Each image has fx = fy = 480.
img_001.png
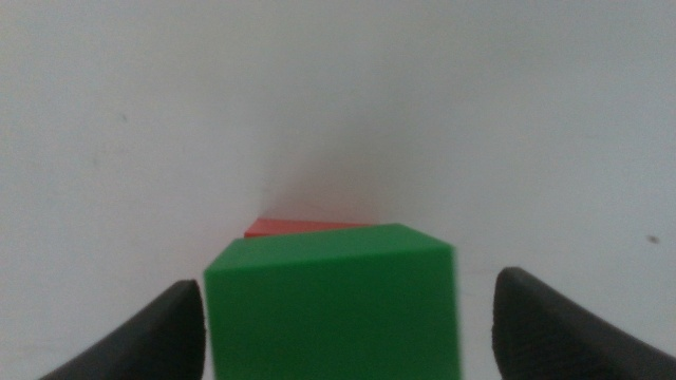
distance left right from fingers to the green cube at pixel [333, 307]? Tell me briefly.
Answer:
Best guess: 0.5 centimeters left.
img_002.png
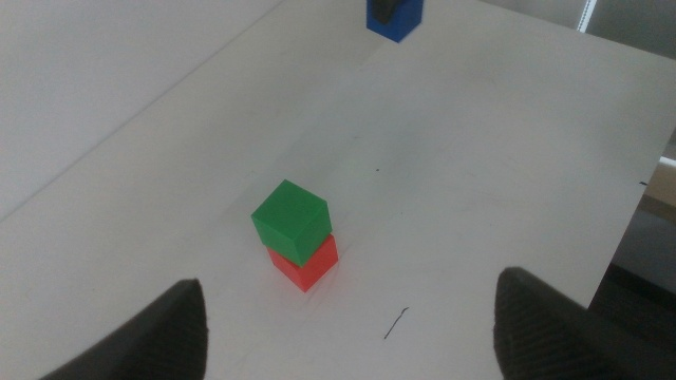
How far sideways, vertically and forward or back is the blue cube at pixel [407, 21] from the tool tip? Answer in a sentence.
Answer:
I'd say 6.6 centimeters right, 5.9 centimeters up and 41.1 centimeters forward.
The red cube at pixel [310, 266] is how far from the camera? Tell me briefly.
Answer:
Depth: 46.8 centimeters.
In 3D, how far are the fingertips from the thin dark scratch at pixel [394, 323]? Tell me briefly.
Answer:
Around 36.7 centimeters, I'd say.
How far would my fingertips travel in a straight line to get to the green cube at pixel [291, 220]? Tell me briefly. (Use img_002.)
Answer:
Around 30.3 centimeters to the green cube at pixel [291, 220].
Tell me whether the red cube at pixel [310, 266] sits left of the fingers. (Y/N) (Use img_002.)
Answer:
Y.
